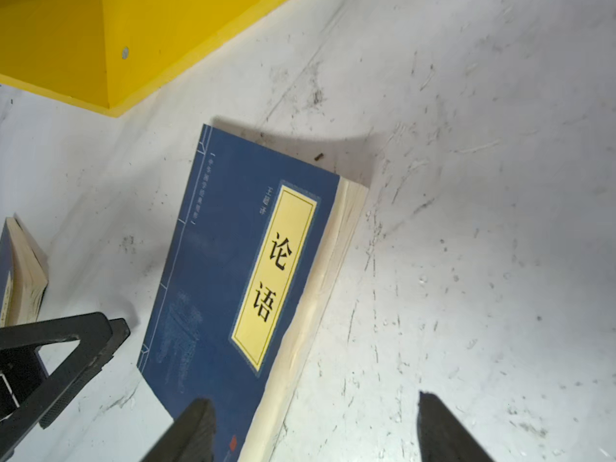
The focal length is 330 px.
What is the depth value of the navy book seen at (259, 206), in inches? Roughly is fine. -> 8in
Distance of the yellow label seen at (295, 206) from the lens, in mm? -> 175mm
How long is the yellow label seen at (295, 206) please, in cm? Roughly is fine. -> 9cm
